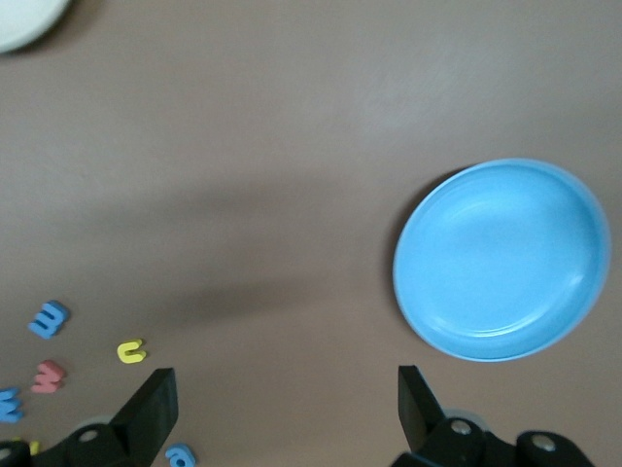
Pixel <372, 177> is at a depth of 0.355 metres.
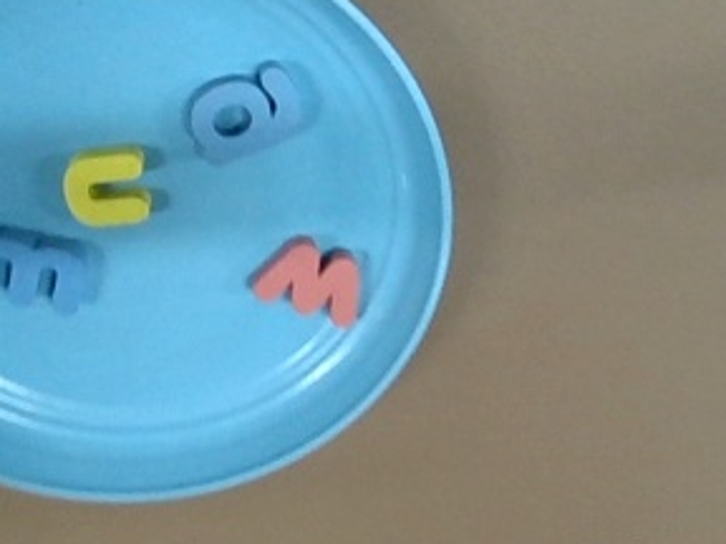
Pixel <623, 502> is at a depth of 0.409 metres.
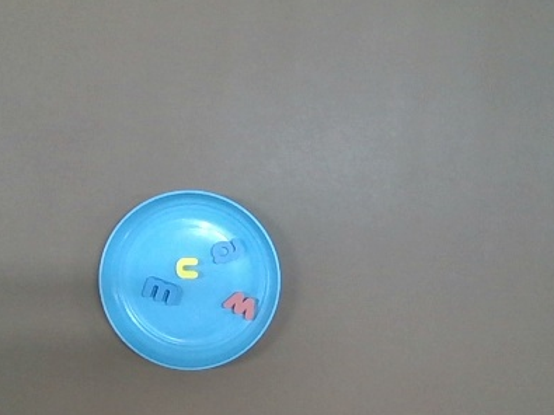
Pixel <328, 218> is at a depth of 0.616 metres.
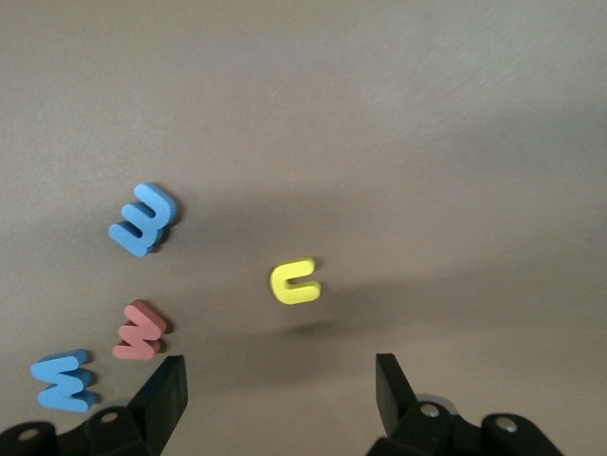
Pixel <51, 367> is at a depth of 0.223 metres.
